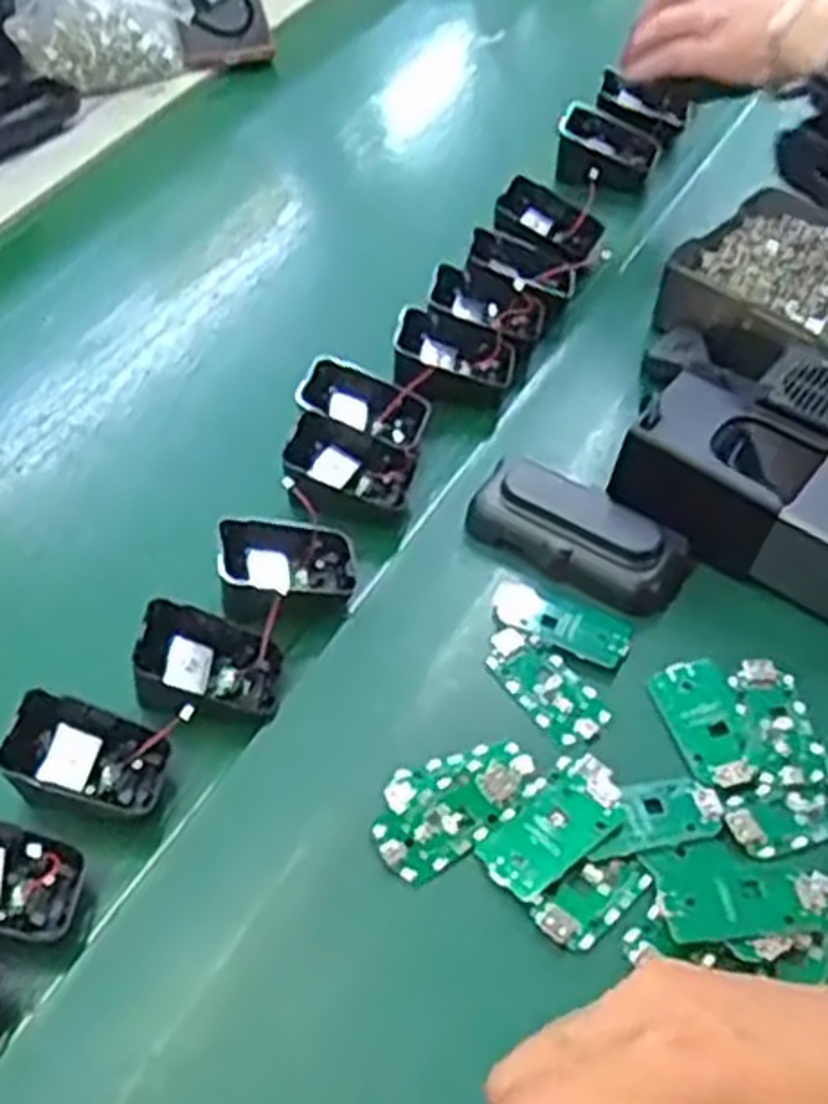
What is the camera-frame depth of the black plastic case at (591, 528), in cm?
55.3
